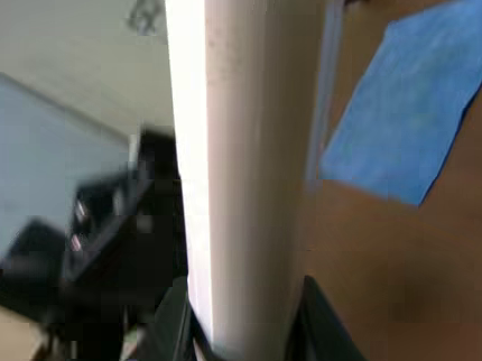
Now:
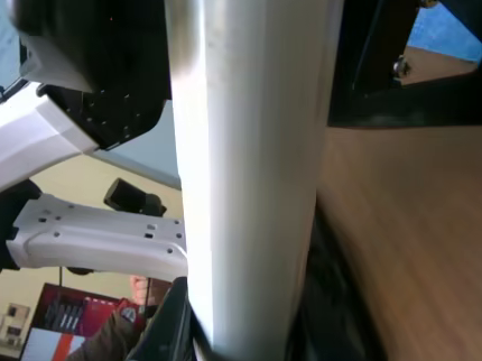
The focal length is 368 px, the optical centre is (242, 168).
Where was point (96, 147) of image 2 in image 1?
moved
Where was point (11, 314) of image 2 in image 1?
out of view
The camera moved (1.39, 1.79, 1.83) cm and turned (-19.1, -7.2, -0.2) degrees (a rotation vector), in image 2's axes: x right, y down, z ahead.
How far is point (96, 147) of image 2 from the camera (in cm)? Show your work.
Match in image 1: it moved, so can't triangulate
Estimated depth ≈ 26.3 cm
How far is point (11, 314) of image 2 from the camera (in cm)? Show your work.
Match in image 1: out of view, so can't triangulate
Estimated depth ≈ 236.9 cm
